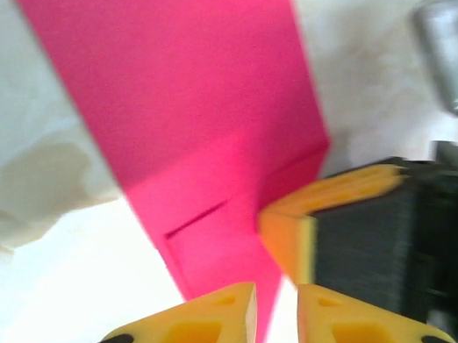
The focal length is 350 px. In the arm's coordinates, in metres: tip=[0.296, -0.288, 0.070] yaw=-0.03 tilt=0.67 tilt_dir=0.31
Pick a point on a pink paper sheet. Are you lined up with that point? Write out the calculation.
Pink paper sheet: pixel (176, 54)
Going straight down, the gripper lands at: (190, 229)
Error right in the picture ≈ -0.001 m
Error up in the picture ≈ 0.067 m
Picture right, in the arm's axes = (cos(yaw), sin(yaw)) = (cos(-0.03), sin(-0.03)) = (1.000, -0.030)
Picture up, in the arm's axes = (-sin(yaw), cos(yaw)) = (0.030, 1.000)
Move = error right * picture right + error up * picture up = -0.001 * (1.000, -0.030) + 0.067 * (0.030, 1.000) = (0.001, 0.067) m
Target = tip + move = (0.296, -0.288) + (0.001, 0.067) = (0.297, -0.221) m
Length of the move = sqrt(0.001^2 + 0.067^2) = 0.067 m
Lined up (within 0.02 m)? 0.067 >= 0.02, so no
